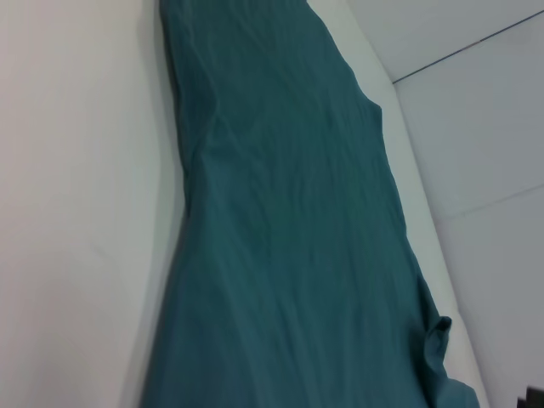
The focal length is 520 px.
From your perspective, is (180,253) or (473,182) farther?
(473,182)

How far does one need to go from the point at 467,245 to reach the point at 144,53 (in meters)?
0.836

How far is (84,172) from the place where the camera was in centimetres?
22.1

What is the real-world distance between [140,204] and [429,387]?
1.399ft

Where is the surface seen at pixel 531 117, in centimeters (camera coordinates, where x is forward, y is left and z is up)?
(101.3, -51.4, 17.4)

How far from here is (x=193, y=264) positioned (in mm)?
250

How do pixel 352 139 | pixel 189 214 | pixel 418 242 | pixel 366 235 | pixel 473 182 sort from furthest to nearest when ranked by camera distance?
pixel 473 182, pixel 418 242, pixel 352 139, pixel 366 235, pixel 189 214

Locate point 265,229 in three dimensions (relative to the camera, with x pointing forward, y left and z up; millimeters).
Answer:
(347, 0, -15)

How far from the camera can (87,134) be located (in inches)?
9.10

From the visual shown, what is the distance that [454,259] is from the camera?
98.7 cm

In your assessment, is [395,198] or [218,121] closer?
[218,121]

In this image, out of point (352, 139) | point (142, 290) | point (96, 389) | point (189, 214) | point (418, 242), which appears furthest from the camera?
point (418, 242)

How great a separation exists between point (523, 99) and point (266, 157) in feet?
2.743

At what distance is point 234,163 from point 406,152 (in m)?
0.788

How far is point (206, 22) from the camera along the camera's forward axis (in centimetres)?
38.6

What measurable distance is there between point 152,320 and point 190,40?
17.8 centimetres

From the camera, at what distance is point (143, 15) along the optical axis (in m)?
0.312

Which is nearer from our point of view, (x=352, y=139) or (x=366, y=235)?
(x=366, y=235)

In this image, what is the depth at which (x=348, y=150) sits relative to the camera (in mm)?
632

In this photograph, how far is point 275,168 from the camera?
403mm

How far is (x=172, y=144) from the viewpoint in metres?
0.291

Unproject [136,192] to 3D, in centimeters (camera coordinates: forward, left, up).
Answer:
(24.7, 6.2, 0.7)

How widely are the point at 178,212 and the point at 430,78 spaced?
1039 mm
